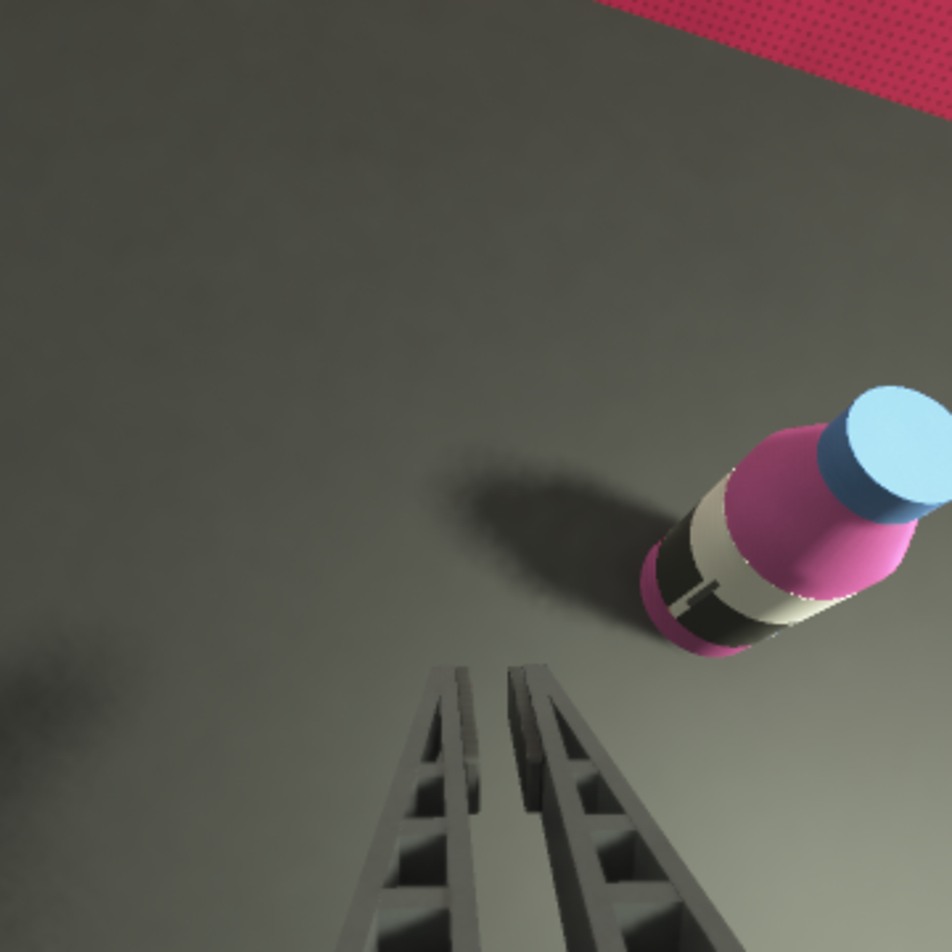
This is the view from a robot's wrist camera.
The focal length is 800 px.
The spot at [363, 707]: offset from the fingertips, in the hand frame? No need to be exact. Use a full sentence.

For the tool tip to get to the spot at [363, 707], move it 3 cm to the left, 8 cm down and 11 cm forward.

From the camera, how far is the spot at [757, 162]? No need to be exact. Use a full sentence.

Relative to the camera, the spot at [757, 162] sits at a depth of 38 cm.

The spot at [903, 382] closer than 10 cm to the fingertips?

No

